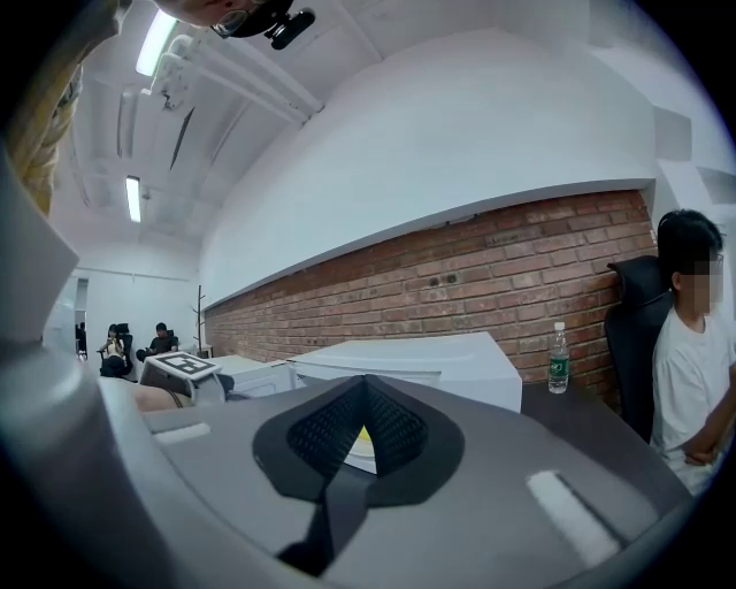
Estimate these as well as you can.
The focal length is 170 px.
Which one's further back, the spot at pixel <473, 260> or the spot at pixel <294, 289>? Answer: spot at pixel <294, 289>
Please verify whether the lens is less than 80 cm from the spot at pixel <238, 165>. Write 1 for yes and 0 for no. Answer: 0
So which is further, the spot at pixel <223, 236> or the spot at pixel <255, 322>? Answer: spot at pixel <223, 236>
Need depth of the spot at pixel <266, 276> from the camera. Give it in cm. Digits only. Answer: 111.7
